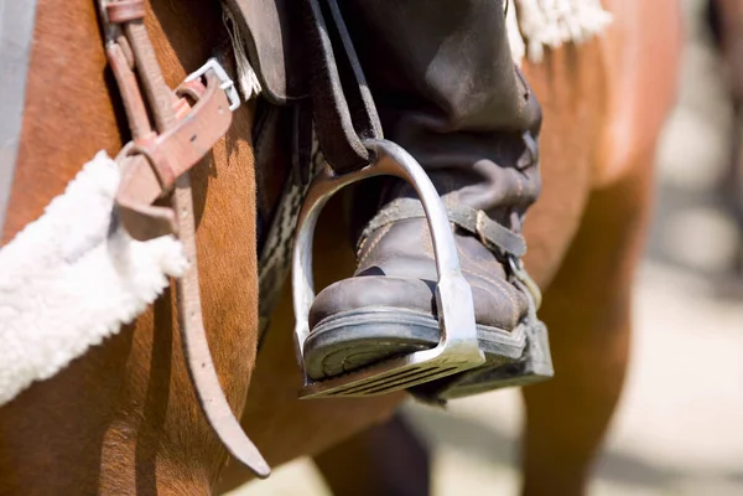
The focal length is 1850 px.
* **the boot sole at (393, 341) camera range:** 112.0 cm.
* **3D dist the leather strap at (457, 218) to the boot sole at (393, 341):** 13.7 cm.
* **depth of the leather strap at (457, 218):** 122.6 cm.
